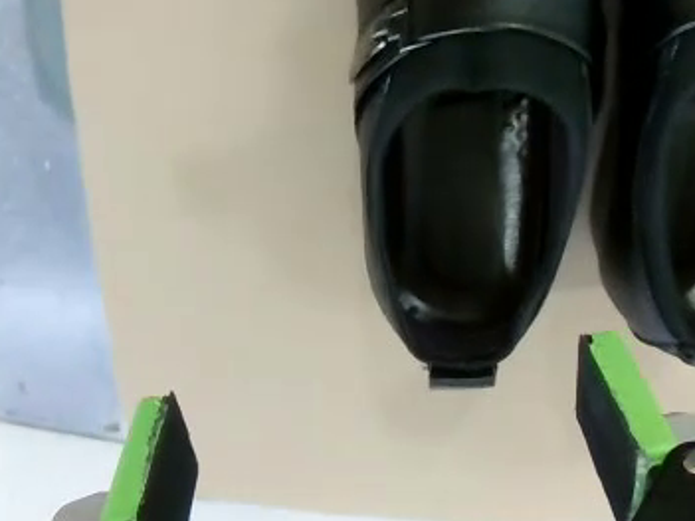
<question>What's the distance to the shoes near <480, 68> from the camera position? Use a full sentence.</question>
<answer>The scene depth at the shoes near <480, 68> is 0.191 m.</answer>
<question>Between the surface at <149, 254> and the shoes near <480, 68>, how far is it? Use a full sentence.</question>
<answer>The shoes near <480, 68> and the surface at <149, 254> sit about 0.211 m from each other.</answer>
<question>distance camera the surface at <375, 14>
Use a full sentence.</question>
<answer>The depth of the surface at <375, 14> is 0.227 m.</answer>
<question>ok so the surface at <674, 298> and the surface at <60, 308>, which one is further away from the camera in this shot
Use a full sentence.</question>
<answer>Comparing the surface at <60, 308> and the surface at <674, 298>, the more distant object is the surface at <60, 308>.</answer>
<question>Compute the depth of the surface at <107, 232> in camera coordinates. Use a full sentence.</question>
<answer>The z-distance from the camera to the surface at <107, 232> is 0.342 m.</answer>
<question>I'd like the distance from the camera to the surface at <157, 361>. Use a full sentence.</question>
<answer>Relative to the camera, the surface at <157, 361> sits at a depth of 0.376 m.</answer>
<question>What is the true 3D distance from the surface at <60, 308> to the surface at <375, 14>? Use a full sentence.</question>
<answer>The distance of the surface at <60, 308> from the surface at <375, 14> is about 1.447 m.</answer>
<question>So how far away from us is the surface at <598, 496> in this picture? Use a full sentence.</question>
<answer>The scene depth at the surface at <598, 496> is 0.392 m.</answer>
